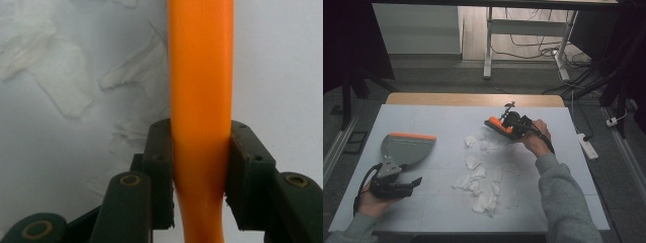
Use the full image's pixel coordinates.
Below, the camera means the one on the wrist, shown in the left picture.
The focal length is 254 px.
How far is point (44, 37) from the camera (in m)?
0.14
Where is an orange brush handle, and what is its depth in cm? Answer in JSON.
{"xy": [201, 57], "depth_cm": 8.4}
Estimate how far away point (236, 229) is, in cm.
16.4
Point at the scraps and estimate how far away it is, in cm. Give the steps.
Pixel: (45, 62)
Opposite edges: (2, 78), (71, 41)
Size in the image = sqrt((71 - 2)**2 + (78 - 41)**2) = 78 px
Actual size ~ 4.0 cm
Distance = focal length * actual size / size in the image = 254 * 4.0 / 78 = 13.0 cm
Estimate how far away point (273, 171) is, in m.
0.07
